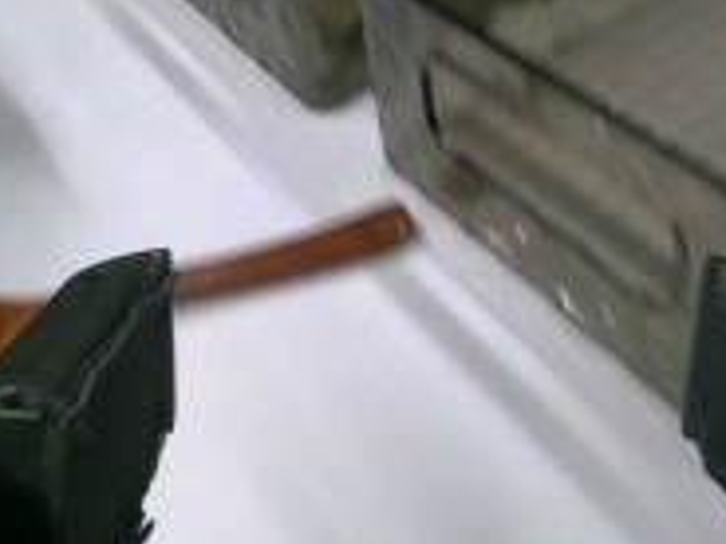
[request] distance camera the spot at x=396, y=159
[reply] 10.5 inches
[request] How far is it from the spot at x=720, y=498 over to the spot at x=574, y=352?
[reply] 1.9 inches
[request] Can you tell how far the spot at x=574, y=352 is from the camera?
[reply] 8.8 inches
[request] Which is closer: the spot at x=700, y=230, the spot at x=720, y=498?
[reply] the spot at x=700, y=230
